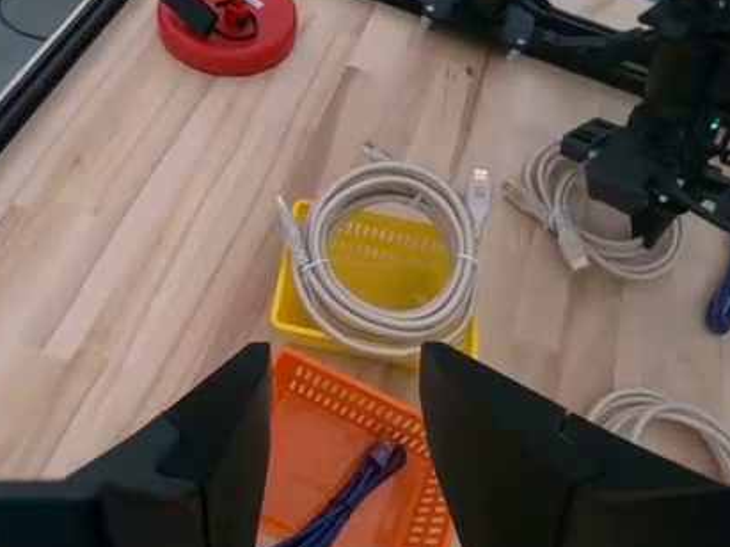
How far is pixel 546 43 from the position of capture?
0.680 meters

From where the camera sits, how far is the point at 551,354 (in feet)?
1.685

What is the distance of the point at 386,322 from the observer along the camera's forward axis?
40.2 centimetres

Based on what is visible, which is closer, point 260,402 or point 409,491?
point 260,402

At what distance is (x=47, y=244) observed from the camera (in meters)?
0.450

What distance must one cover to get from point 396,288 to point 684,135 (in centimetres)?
24.9

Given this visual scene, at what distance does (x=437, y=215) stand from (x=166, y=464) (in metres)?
0.388

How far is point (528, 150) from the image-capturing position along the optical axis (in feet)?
2.041

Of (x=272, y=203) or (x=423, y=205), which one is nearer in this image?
(x=423, y=205)

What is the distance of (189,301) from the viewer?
0.458 meters

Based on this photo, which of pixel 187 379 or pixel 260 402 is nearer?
pixel 260 402

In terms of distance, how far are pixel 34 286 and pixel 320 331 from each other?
236 mm

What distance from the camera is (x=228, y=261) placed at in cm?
48.2

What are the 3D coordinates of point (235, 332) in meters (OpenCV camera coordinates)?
(-0.105, 0.048, 0.454)

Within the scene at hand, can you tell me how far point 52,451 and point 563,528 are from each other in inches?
16.19

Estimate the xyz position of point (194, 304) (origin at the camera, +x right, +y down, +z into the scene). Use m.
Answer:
(-0.140, 0.025, 0.457)

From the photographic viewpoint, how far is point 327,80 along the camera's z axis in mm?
608
